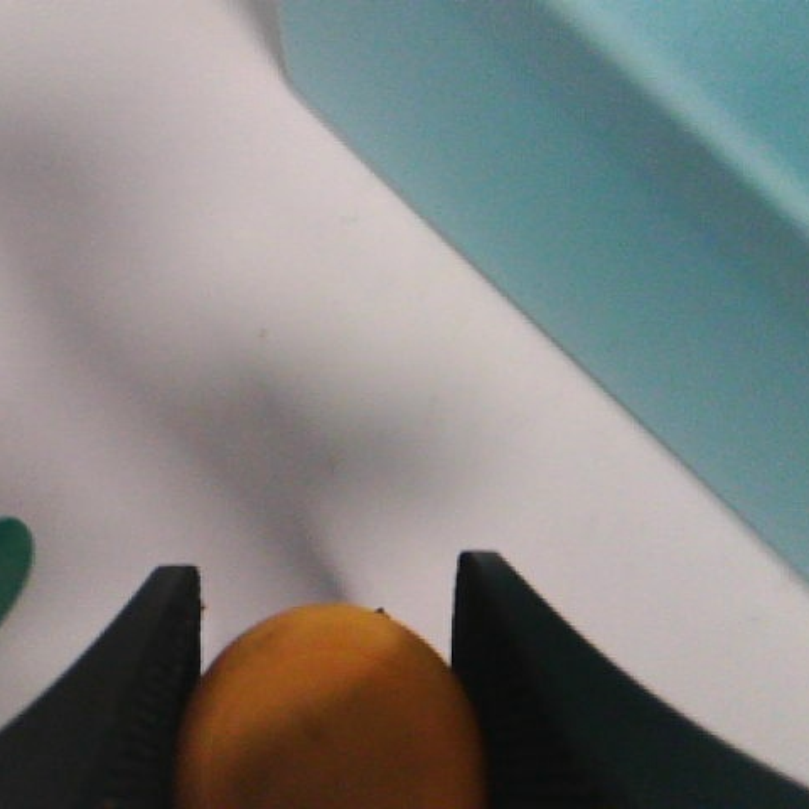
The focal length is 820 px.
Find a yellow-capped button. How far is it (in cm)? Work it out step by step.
Pixel: (334, 710)
Opposite edges: (189, 707), (471, 707)
Apparent size = 471 − 189 = 282 px
Actual size ≈ 3.3 cm
Distance = focal length × actual size ÷ apparent size = 820 × 3.3 ÷ 282 = 9.6 cm
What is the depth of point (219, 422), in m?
0.212
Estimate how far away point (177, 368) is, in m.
0.215
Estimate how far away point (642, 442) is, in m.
0.222
